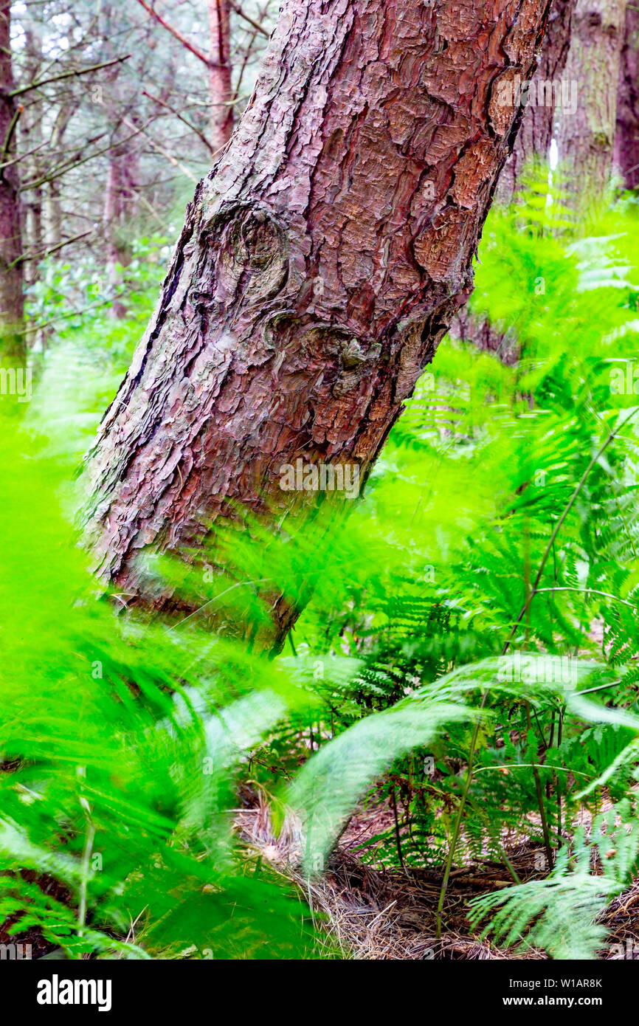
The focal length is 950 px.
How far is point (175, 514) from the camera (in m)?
1.433
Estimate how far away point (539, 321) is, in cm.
156.6
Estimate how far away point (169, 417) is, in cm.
143.6
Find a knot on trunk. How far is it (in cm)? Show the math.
Pixel: (249, 252)
Edges: (242, 203), (255, 303)
Size in pixels = √((255 − 242)² + (303 − 203)²) = 101 px
Real size ≈ 14.7 cm
Depth = focal length × real size ÷ size in pixels = 950 × 14.7 ÷ 101 = 138.3 cm
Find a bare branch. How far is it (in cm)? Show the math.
Pixel: (67, 75)
Edges: (9, 94), (130, 55)
Size in pixels = √((130 − 9)² + (94 − 55)²) = 127 px
Real size ≈ 44.2 cm
Depth = focal length × real size ÷ size in pixels = 950 × 44.2 ÷ 127 = 330.6 cm
